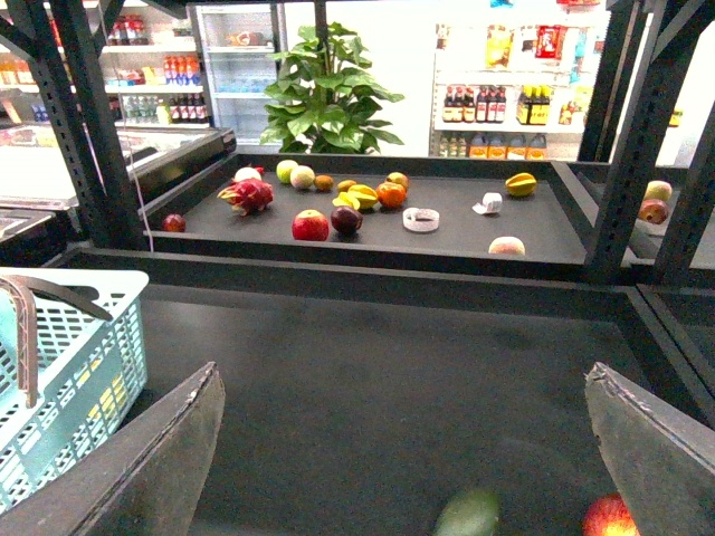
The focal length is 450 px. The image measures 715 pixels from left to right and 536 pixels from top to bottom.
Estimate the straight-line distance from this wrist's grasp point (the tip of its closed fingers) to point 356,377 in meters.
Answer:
0.632

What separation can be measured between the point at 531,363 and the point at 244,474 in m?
0.474

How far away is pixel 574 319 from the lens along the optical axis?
82.1 centimetres

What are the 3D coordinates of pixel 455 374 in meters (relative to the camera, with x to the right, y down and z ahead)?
(0.155, 0.164, 0.714)

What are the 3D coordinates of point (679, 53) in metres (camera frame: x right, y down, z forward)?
(0.455, -0.312, 0.625)

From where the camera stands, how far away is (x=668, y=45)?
0.613m

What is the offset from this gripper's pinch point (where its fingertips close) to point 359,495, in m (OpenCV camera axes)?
(-0.007, 0.250, 0.441)

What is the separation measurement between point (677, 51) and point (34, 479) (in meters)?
0.949

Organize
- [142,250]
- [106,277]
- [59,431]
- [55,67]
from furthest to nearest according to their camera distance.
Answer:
[142,250] > [55,67] > [106,277] > [59,431]

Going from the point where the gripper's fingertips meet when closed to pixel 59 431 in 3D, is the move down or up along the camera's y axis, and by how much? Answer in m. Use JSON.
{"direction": "down", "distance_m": 0.149}

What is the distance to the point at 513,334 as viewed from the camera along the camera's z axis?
2.607 ft

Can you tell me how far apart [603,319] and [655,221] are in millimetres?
489

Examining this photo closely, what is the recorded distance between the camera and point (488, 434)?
2.008 ft

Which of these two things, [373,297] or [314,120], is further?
[314,120]

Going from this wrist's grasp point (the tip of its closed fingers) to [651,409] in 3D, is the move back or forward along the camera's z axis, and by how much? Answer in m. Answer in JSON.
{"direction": "back", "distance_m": 0.020}

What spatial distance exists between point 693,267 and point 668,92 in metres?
0.363

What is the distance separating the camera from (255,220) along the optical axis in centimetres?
125.1

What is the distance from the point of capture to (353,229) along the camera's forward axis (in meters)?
1.161

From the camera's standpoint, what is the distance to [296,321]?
0.848 metres

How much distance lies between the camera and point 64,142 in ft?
2.949

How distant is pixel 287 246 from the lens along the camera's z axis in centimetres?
98.3

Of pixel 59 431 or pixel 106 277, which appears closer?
pixel 59 431

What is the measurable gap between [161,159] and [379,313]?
0.879m

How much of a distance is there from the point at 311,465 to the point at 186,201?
981 millimetres

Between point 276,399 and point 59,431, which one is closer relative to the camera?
point 59,431

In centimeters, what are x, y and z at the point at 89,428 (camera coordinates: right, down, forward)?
(-32.8, 19.0, 53.7)

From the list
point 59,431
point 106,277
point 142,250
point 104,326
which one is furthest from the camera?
point 142,250
